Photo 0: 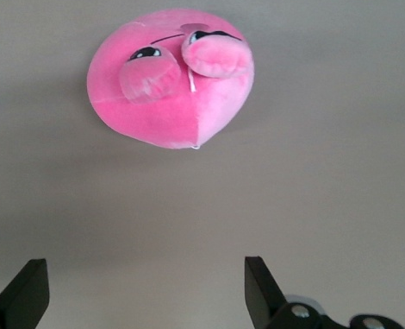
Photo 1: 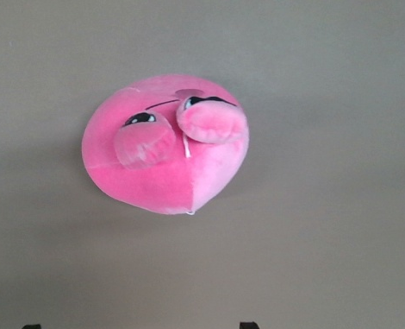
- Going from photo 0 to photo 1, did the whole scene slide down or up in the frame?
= down
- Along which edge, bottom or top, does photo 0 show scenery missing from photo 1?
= bottom
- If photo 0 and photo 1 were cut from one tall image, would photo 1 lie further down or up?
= up
